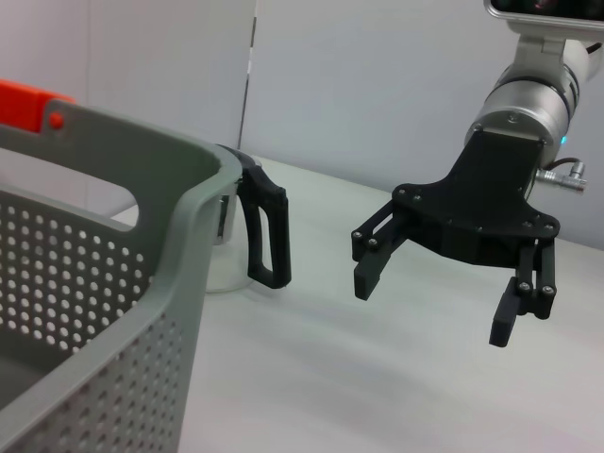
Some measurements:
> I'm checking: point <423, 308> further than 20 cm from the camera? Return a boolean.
true
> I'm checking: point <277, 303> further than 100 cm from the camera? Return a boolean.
false
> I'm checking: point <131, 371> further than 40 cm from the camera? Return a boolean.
false
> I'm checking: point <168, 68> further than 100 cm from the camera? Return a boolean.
false
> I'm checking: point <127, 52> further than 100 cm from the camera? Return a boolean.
false
